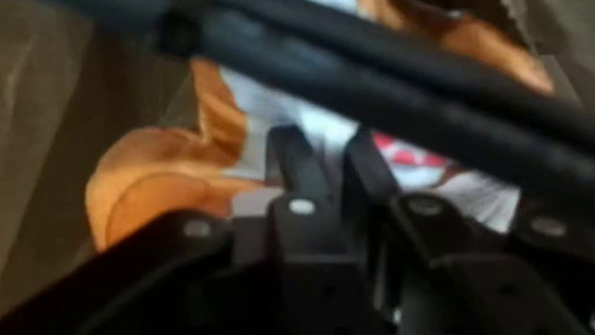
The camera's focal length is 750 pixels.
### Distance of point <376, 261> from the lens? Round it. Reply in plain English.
In camera coordinates, point <376, 261> has a depth of 14 centimeters.

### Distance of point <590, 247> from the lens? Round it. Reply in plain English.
In camera coordinates, point <590, 247> has a depth of 12 centimeters.

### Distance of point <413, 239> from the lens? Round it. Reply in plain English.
In camera coordinates, point <413, 239> has a depth of 13 centimeters.

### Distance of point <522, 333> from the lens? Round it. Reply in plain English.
In camera coordinates, point <522, 333> has a depth of 10 centimeters.

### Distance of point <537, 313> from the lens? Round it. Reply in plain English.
In camera coordinates, point <537, 313> has a depth of 10 centimeters.

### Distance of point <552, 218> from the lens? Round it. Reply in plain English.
In camera coordinates, point <552, 218> has a depth of 13 centimeters.

